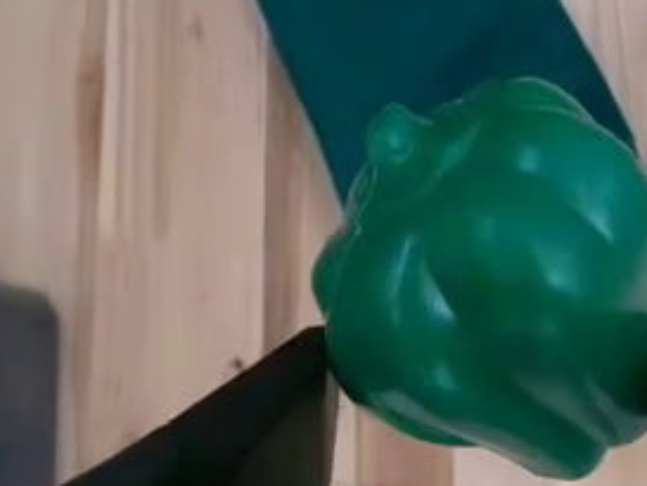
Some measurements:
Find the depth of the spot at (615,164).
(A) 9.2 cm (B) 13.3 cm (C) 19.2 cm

A

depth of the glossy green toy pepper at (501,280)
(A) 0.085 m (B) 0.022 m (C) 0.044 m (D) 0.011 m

A

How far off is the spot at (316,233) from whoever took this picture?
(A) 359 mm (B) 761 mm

A

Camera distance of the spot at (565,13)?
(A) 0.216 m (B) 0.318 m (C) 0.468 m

B

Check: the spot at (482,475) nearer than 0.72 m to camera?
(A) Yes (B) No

A

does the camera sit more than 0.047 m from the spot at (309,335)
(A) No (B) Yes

B

